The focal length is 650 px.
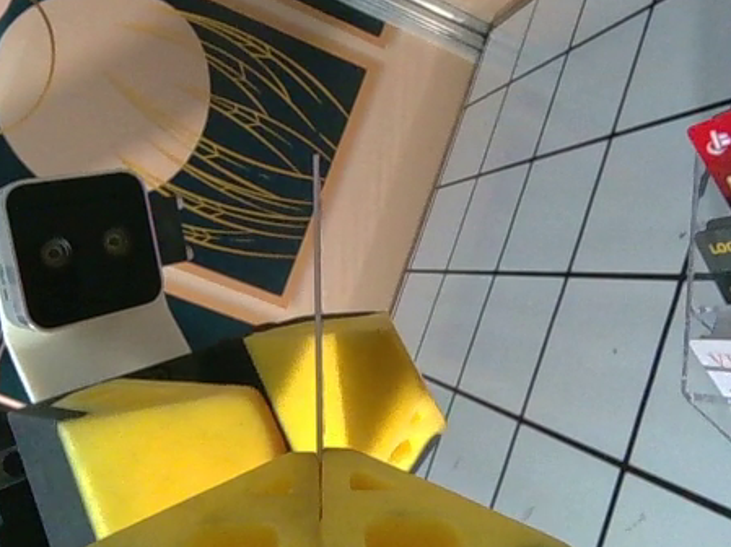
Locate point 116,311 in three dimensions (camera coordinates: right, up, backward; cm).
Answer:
(-7.4, -1.1, -18.5)

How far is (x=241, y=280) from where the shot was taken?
2.525ft

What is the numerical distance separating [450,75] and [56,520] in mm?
799

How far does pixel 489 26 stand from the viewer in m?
0.80

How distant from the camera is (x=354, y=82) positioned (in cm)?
80.5

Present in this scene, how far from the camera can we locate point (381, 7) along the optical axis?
79.5 centimetres

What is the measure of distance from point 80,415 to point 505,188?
0.50 meters

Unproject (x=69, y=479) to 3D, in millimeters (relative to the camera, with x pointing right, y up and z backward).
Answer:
(-52, -37, -110)

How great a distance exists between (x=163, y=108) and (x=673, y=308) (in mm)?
602

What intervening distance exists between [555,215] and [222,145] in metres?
0.43

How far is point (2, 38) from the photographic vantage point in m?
0.69

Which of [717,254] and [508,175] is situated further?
[508,175]

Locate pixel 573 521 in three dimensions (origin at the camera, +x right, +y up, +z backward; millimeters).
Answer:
(109, -131, -354)

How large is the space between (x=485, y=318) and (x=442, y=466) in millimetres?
120

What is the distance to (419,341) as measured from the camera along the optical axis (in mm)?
632

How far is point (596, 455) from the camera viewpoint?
0.36 meters

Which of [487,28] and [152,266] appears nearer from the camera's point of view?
[152,266]

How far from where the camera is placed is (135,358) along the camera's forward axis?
0.611 ft

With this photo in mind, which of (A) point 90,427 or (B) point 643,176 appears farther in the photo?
(B) point 643,176

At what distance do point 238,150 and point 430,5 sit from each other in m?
0.30

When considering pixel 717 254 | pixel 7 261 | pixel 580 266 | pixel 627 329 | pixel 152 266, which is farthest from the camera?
pixel 580 266

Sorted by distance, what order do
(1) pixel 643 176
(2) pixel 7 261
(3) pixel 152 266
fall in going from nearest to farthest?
(2) pixel 7 261 < (3) pixel 152 266 < (1) pixel 643 176

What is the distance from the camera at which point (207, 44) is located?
75.5 cm
